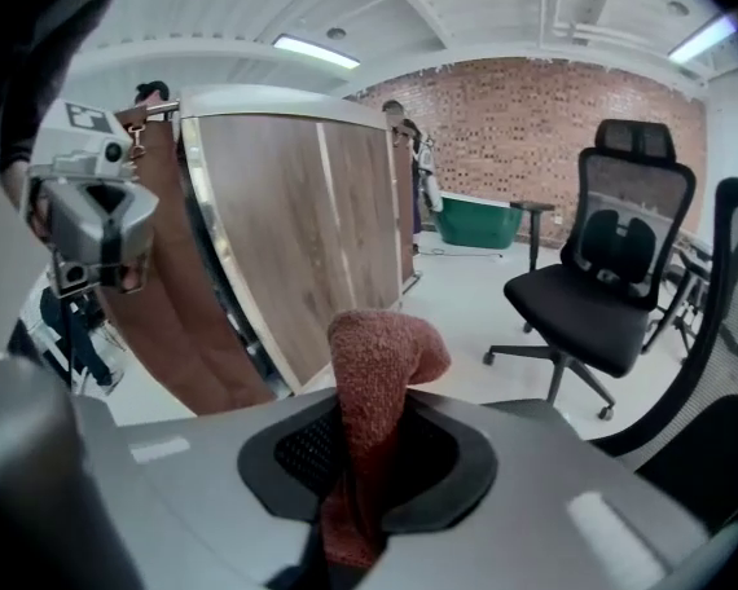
camera to the cloth seen at (374,371) distance pls
Measure in inches. Its depth is about 3.0 in.
Next, the distance between the point at (477,308) and the cloth seen at (374,371). Measure in inches. That's roughly 53.5 in.
How far off is the point at (451,241) from whoever took this picture? Measure in inches. It's 91.1 in away.
Which is closer: the point at (356,232), the point at (491,236)? Looks like the point at (356,232).
how much further is the point at (477,308) than the point at (525,331) from the cam
Measure in inches. Around 10.4 in, I think.
Is the point at (508,163) in front of the point at (352,132), as seen from the camera? no
